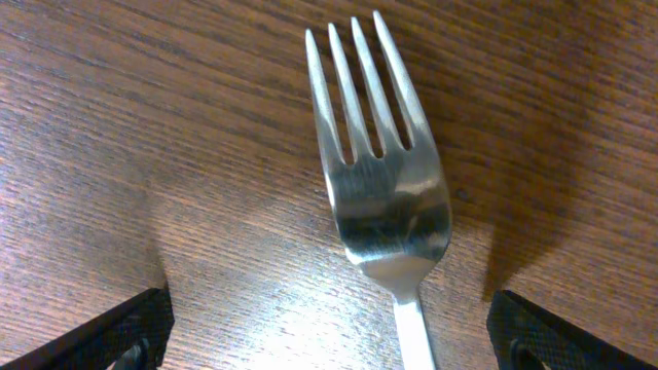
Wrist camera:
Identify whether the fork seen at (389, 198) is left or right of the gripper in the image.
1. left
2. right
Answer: 2
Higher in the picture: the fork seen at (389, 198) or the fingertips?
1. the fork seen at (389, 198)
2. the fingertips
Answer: 1
